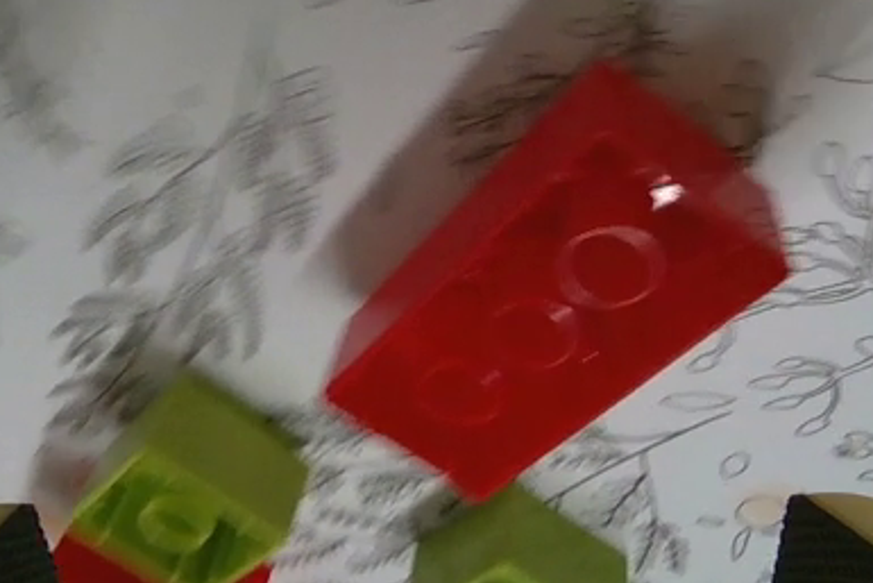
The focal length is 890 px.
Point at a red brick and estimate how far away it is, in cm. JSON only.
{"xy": [558, 275], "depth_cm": 11.6}
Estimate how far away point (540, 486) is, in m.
0.170
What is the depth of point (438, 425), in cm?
13.4
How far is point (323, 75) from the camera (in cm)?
13.0
